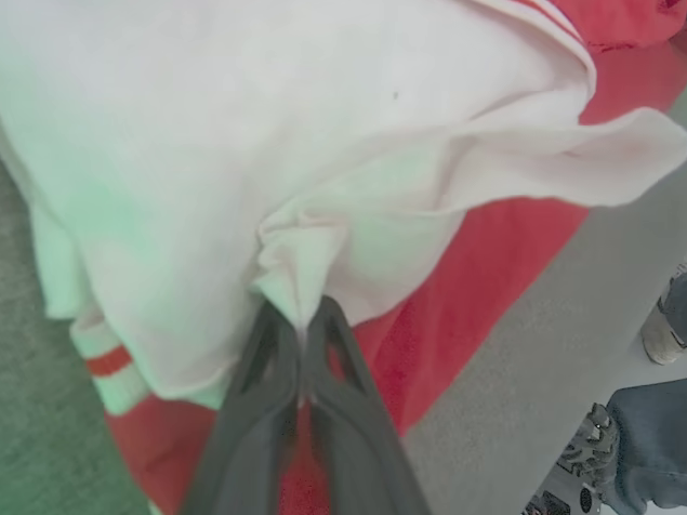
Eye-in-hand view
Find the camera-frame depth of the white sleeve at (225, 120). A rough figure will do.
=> 0.10 metres
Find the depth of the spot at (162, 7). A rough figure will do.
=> 0.09 metres
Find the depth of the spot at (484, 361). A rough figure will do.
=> 0.19 metres
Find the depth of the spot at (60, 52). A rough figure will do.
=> 0.08 metres
